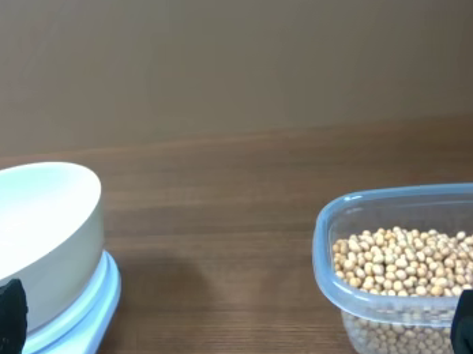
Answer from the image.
closest to end effector among the scale at (62,345) and the bowl at (7,228): The scale
